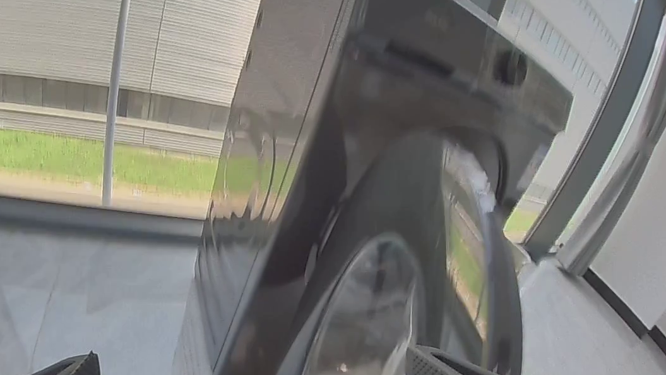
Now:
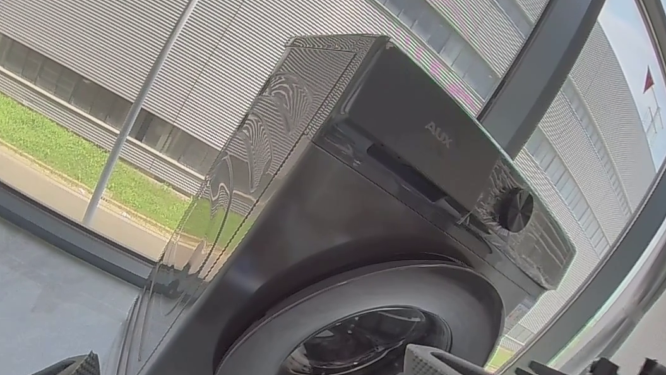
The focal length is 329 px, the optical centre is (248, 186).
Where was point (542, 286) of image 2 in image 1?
[551, 131]
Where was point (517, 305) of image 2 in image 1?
[532, 156]
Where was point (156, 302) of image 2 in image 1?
[227, 251]
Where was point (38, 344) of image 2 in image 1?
[130, 326]
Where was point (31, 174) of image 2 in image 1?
[59, 180]
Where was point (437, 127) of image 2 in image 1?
[434, 17]
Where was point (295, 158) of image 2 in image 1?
[327, 75]
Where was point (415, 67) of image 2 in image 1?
out of view
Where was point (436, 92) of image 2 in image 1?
out of view
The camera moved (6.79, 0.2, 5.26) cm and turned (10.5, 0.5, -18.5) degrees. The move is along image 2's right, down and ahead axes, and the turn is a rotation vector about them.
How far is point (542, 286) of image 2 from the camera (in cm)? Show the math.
Same point in image 1: (551, 131)
Lens distortion: too large to triangulate
Depth by eye ≈ 46.3 cm
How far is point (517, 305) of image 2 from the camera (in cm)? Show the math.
Same point in image 1: (532, 156)
Lens distortion: too large to triangulate
Depth by eye ≈ 47.9 cm
